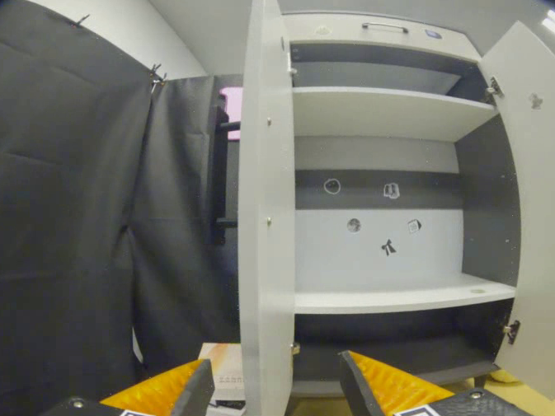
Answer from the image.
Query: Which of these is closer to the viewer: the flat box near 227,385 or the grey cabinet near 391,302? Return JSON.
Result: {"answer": "grey cabinet"}
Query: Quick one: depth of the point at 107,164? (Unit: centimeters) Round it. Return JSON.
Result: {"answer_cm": 89}
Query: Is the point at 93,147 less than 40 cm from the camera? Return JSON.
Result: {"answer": false}
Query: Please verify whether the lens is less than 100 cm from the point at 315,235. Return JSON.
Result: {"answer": true}
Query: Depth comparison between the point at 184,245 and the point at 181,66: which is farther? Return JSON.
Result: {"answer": "point at 181,66"}
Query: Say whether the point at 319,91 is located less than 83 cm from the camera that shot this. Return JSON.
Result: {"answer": true}
